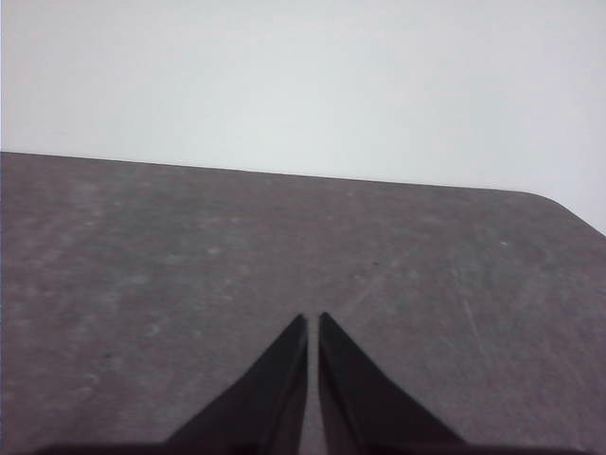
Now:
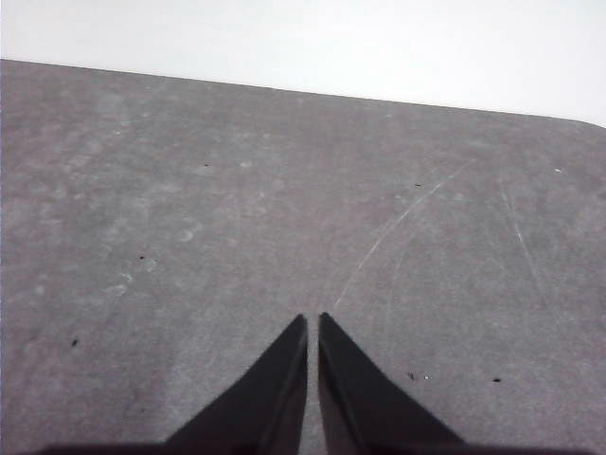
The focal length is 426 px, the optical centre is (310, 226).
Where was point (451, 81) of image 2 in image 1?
[405, 161]
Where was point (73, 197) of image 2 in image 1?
[44, 295]
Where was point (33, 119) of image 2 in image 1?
[8, 213]
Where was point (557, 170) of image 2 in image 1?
[503, 243]
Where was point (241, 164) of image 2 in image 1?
[210, 250]
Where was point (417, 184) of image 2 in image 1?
[374, 263]
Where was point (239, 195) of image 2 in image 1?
[205, 284]
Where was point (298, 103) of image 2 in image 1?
[265, 185]
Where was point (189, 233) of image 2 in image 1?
[155, 327]
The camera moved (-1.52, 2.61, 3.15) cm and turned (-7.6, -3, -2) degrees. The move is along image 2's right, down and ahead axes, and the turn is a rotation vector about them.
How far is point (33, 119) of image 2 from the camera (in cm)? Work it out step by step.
Match in image 1: (8, 213)
Lens distortion: small
Without the rotation = (8, 213) rotated by (7.6, 3, 2) degrees = (38, 147)
Shift in y = 147 − 119 = 28 px
Pixels from centre = 147 − 226 = -79 px
Depth = (focal length × move down − pixels from centre × move ahead) / shift = (426 × 2.61 − (-79) × 3.15) / 28 = (1111.86 − (-248.85)) / 28 = 1360.71 / 28 = 48.6 cm
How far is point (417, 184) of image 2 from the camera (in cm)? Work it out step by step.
Match in image 1: (374, 263)
Lens distortion: small
Without the rotation = (374, 263) rotated by (7.6, 3, 2) degrees = (396, 209)
Shift in y = 209 − 184 = 25 px
Pixels from centre = 209 − 226 = -17 px
Depth = (focal length × move down − pixels from centre × move ahead) / shift = (426 × 2.61 − (-17) × 3.15) / 25 = (1111.86 − (-53.55)) / 25 = 1165.41 / 25 = 46.6 cm
